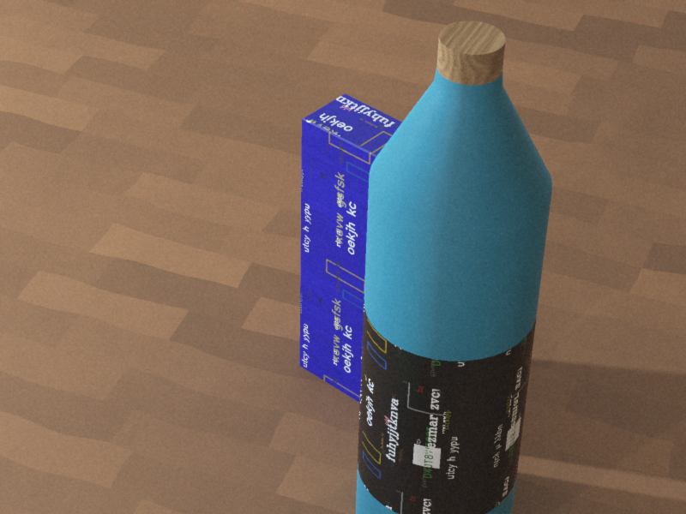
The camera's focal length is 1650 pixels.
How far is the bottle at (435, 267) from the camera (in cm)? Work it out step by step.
True size ≈ 8.6 cm
Opposite edges: (365, 265), (541, 272)
Size in the image = √((541 − 365)² + (272 − 265)²) = 176 px
Depth = focal length × true size / size in the image = 1650 × 8.6 / 176 = 80.6 cm
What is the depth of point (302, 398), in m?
1.006
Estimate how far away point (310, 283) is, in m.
0.981
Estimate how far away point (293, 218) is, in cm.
115.0
